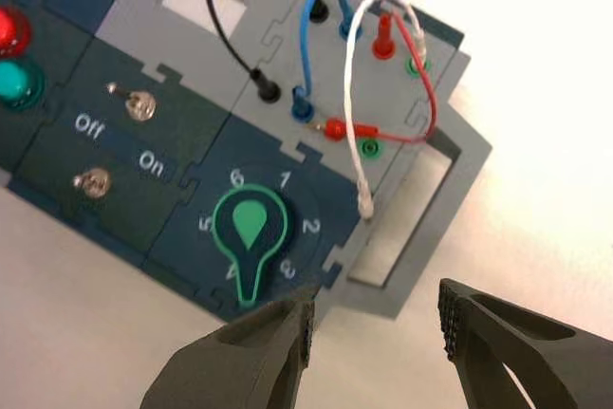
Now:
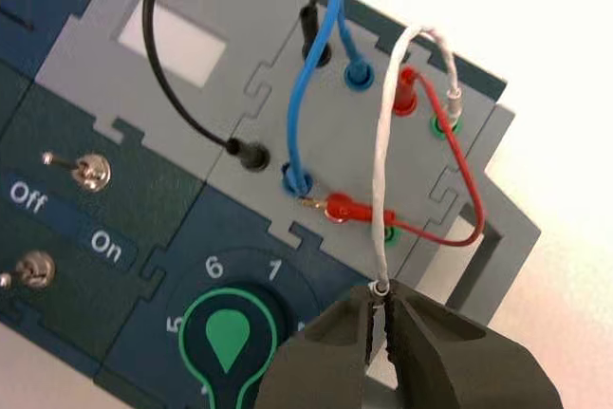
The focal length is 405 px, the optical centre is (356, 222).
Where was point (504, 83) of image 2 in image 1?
[462, 34]
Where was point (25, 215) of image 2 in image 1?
[86, 140]
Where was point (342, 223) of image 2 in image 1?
[337, 142]
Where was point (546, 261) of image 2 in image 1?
[509, 197]
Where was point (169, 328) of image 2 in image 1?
[201, 227]
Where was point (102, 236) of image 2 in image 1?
[148, 156]
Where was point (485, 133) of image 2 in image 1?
[448, 72]
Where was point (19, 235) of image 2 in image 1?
[82, 156]
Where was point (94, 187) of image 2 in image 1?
[141, 118]
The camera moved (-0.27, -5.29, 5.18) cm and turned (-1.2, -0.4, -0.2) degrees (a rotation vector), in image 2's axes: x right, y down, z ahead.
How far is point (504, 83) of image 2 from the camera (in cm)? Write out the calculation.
In image 1: (462, 34)
Lens distortion: small
Without the rotation = (462, 34) rotated by (1.2, 0.4, 0.2) degrees = (467, 24)
Disparity in y = 24 − 83 = -59 px
Pixels from centre = 24 − 222 = -198 px
Depth = (focal length × move down − pixels from centre × move ahead) ÷ disparity = (405 × (-5.29) − (-198) × 5.18) ÷ (-59) = (-2142.45 − (-1025.64)) ÷ (-59) = -1116.81 ÷ (-59) = 18.9 cm
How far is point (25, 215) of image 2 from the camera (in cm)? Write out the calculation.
In image 1: (86, 140)
Lens distortion: small
Without the rotation = (86, 140) rotated by (1.2, 0.4, 0.2) degrees = (89, 131)
Disparity in y = 131 − 215 = -84 px
Pixels from centre = 131 − 222 = -91 px
Depth = (focal length × move down − pixels from centre × move ahead) ÷ disparity = (405 × (-5.29) − (-91) × 5.18) ÷ (-84) = (-2142.45 − (-471.38)) ÷ (-84) = -1671.07 ÷ (-84) = 19.9 cm
